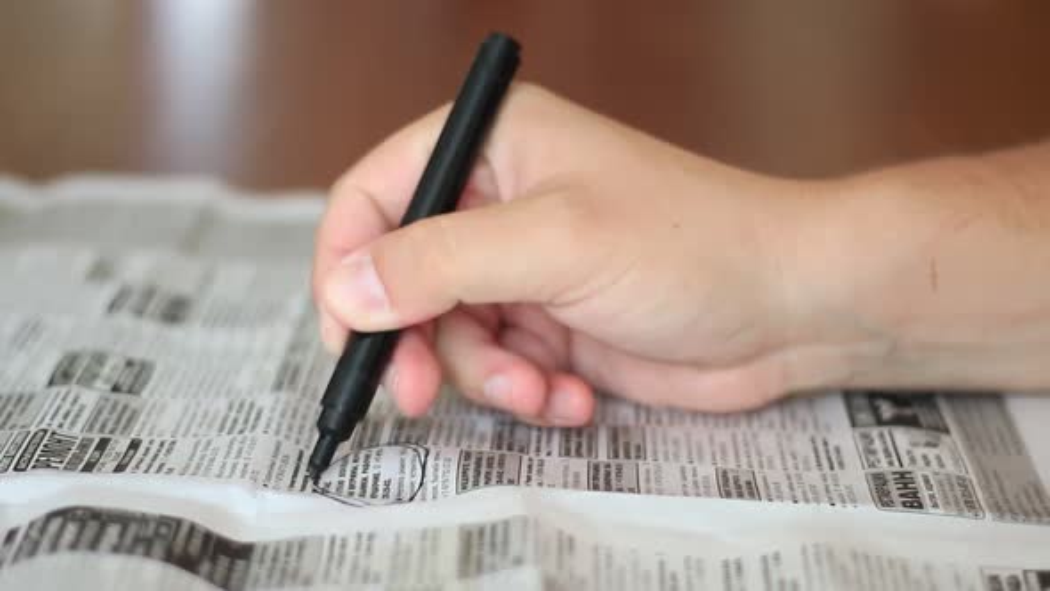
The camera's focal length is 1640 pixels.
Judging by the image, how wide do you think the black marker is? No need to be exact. about 12 millimeters
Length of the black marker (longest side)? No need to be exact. about 128 millimeters
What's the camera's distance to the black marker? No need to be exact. about 436 millimeters
